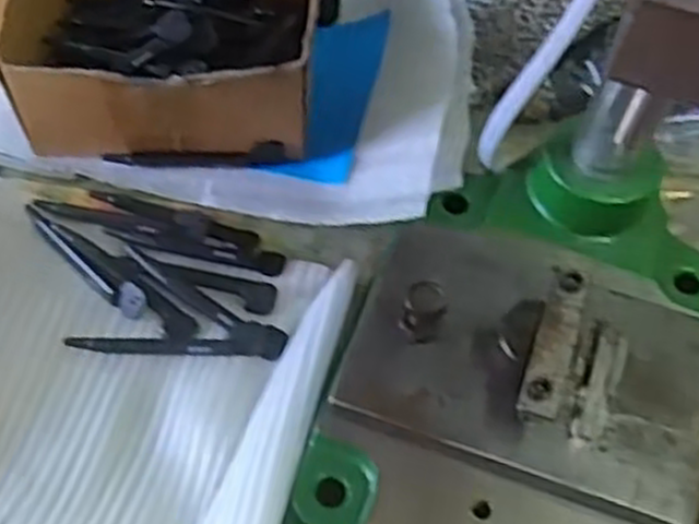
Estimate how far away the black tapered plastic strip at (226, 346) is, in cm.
43.2
